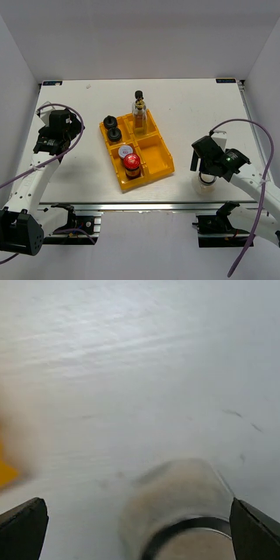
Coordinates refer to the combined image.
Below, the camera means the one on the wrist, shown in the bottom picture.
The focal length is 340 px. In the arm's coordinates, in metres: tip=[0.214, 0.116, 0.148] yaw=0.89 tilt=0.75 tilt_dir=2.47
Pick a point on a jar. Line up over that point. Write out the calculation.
Jar: pixel (192, 552)
Where the gripper would land: (147, 467)
Gap right in the picture ~ 0.029 m
Gap up in the picture ~ -0.037 m
Picture right, in the arm's axes = (cos(yaw), sin(yaw)) = (cos(0.89), sin(0.89)) = (0.629, 0.777)
Picture up, in the arm's axes = (-sin(yaw), cos(yaw)) = (-0.777, 0.629)
Move = gap right * picture right + gap up * picture up = 0.029 * (0.629, 0.777) + (-0.037) * (-0.777, 0.629) = (0.047, -0.001) m
Goal = tip + move = (0.214, 0.116) + (0.047, -0.001) = (0.261, 0.115) m
Length of the move = sqrt(0.047**2 + (-0.001)**2) = 0.047 m
Lined up to begin with (within 0.02 m)? 0.047 >= 0.02, so no
